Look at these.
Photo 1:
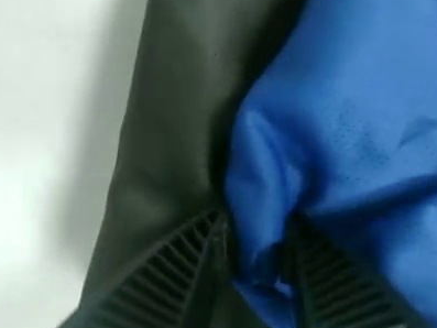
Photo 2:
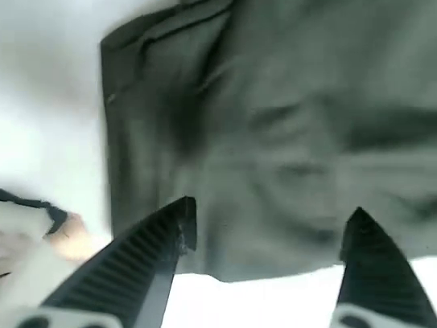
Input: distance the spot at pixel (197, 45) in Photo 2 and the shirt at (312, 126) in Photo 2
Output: 59mm
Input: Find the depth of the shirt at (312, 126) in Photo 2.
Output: 156mm
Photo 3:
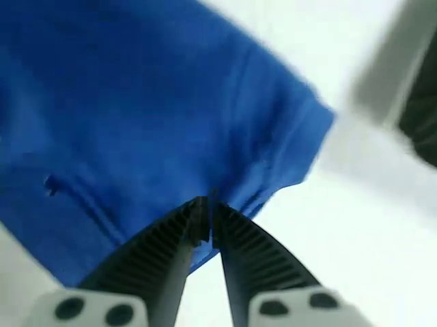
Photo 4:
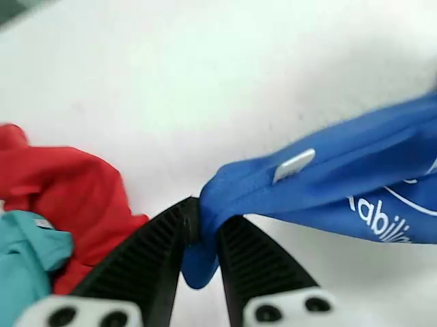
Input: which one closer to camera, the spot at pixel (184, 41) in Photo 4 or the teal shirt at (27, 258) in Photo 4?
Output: The teal shirt at (27, 258) in Photo 4
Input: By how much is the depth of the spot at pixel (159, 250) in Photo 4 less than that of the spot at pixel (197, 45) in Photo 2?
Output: 41mm
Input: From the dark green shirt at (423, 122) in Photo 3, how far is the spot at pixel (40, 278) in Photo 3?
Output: 234mm
